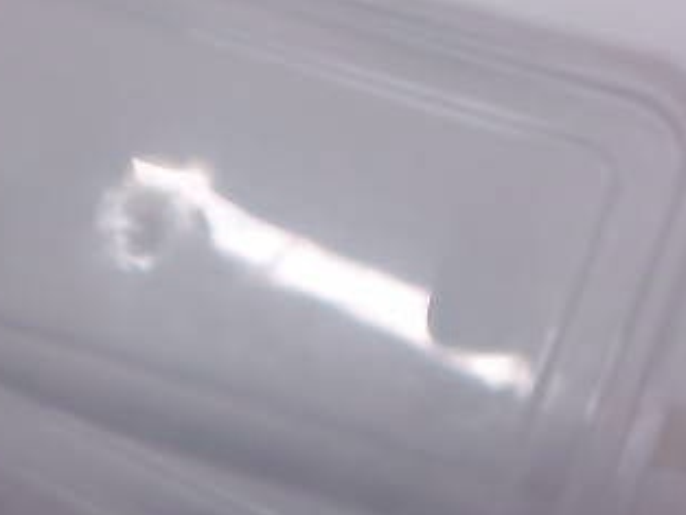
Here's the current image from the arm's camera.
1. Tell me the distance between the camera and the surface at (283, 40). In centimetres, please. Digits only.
13.5
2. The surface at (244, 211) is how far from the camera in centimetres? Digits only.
14.0
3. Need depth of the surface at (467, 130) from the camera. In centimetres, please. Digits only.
13.9
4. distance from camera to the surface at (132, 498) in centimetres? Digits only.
14.6
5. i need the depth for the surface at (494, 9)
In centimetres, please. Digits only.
13.6
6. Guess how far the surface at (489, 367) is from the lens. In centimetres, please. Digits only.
14.5
